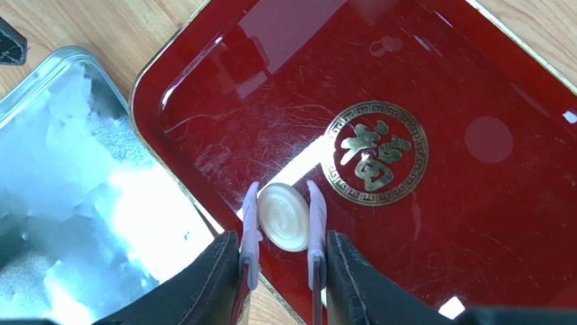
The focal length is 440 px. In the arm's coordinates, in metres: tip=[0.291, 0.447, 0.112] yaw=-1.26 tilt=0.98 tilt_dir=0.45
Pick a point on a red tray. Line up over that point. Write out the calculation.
Red tray: pixel (504, 202)
Spot straight below the gripper: (313, 238)
Error right in the image: about 0.096 m
Error up in the image: about 0.017 m
Image right, in the arm's axes = (cos(yaw), sin(yaw)) = (cos(-1.26), sin(-1.26)) = (0.306, -0.952)
Image up, in the arm's axes = (-sin(yaw), cos(yaw)) = (0.952, 0.306)
Move = error right * image right + error up * image up = 0.096 * (0.306, -0.952) + 0.017 * (0.952, 0.306) = (0.046, -0.086) m
New position = tip + move = (0.291, 0.447) + (0.046, -0.086) = (0.337, 0.361) m
Distance to move = sqrt(0.046^2 + (-0.086)^2) = 0.098 m
Lined up before the move (within 0.02 m)? 0.098 >= 0.02, so no
